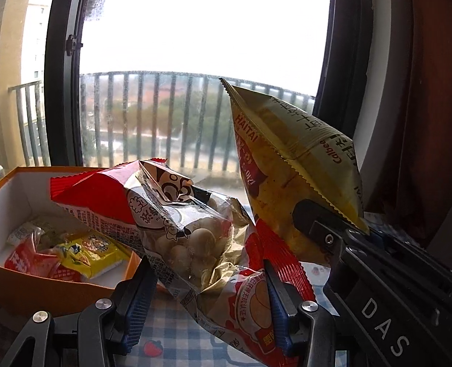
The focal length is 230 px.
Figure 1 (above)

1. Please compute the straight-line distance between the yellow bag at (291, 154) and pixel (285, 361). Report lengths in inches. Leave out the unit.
4.3
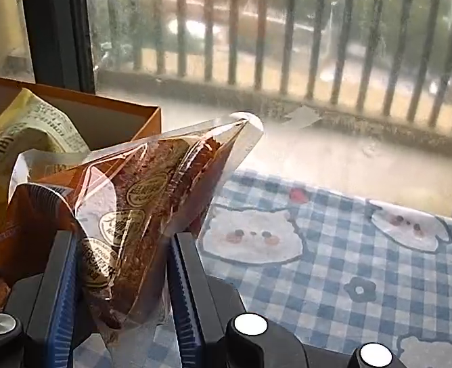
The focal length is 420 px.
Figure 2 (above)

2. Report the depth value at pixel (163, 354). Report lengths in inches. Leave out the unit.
11.7
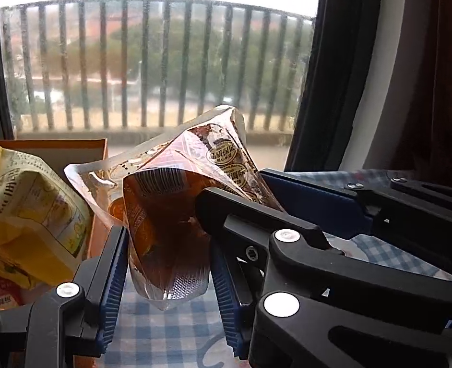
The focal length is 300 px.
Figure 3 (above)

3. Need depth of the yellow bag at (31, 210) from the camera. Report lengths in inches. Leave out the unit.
8.8
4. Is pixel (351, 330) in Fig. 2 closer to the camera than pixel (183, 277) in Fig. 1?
no
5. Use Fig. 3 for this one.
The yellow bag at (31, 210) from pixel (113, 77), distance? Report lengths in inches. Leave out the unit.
16.5
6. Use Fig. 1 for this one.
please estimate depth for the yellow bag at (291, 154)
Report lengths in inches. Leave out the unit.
5.2
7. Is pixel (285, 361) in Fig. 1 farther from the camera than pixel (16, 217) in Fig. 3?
no
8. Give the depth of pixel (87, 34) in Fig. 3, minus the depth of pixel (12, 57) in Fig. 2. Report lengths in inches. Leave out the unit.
-71.5
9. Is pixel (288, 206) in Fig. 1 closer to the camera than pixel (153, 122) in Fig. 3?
yes
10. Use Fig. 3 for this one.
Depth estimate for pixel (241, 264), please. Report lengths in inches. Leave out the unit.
3.7
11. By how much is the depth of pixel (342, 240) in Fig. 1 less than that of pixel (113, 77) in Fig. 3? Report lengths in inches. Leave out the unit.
18.5
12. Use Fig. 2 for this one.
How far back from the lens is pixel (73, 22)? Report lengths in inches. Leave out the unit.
24.6
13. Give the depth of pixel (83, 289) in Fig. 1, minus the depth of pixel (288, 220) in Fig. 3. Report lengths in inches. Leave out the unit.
2.1
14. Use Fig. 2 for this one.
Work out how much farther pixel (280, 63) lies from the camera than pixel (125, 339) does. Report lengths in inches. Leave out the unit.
19.6
